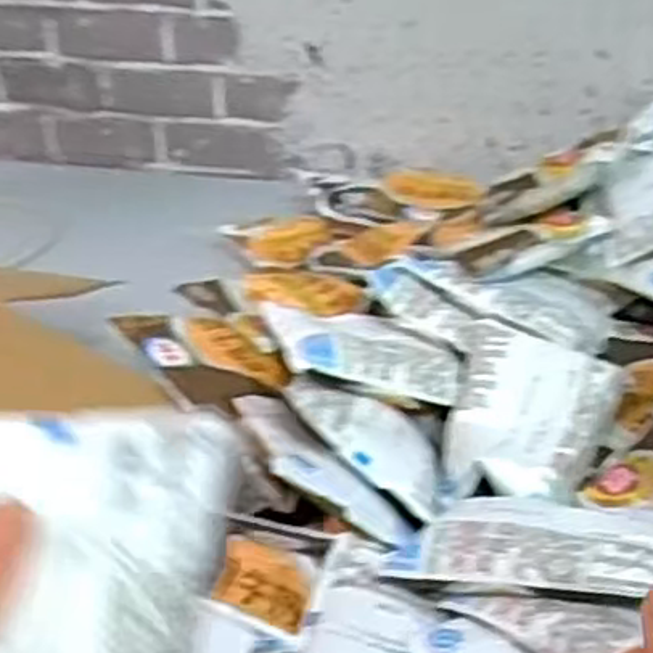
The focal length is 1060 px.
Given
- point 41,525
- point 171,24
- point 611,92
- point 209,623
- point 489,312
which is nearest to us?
point 41,525

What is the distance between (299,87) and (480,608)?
636 mm

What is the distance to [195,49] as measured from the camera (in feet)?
3.192

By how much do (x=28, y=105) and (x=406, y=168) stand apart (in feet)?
1.212

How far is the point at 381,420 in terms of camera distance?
0.544 metres

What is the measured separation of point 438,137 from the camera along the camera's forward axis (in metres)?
0.948

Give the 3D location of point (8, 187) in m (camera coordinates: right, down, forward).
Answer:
(-0.326, -0.142, 1.148)

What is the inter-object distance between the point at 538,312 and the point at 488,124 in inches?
14.30

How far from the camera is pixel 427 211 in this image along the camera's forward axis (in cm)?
86.1

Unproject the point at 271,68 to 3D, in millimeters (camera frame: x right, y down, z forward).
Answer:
(-47, -225, 962)

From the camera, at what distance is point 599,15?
2.814 ft

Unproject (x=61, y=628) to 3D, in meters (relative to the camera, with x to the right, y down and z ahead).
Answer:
(-0.066, 0.076, 0.268)

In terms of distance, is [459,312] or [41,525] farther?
[459,312]

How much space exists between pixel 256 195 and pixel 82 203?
0.595 feet

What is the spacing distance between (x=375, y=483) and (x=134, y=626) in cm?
24.1

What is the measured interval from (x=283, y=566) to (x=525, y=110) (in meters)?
0.566

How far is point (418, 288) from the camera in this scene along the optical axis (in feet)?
2.052

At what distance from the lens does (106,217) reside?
1160mm

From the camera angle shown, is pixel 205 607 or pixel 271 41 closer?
pixel 205 607

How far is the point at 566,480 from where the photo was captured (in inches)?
20.24

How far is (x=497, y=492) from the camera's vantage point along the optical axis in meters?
0.515

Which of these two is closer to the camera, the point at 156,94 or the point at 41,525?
the point at 41,525

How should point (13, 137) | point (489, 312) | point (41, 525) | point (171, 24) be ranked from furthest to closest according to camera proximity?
point (13, 137), point (171, 24), point (489, 312), point (41, 525)
